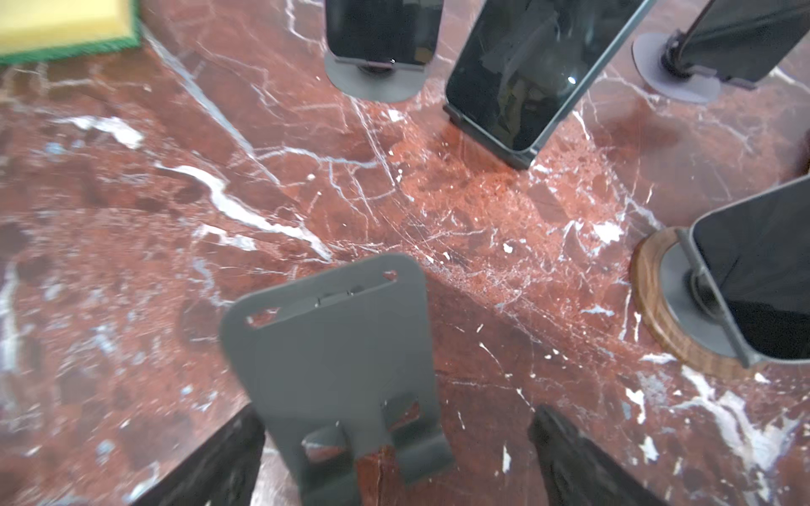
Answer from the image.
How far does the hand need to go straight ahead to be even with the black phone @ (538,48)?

5.1 inches.

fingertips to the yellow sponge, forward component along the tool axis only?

7.0 inches.

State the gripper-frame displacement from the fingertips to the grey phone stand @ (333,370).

0.7 inches to the left / 0.8 inches up / 0.0 inches forward.

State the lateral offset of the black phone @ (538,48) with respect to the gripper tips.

3.3 inches to the right.

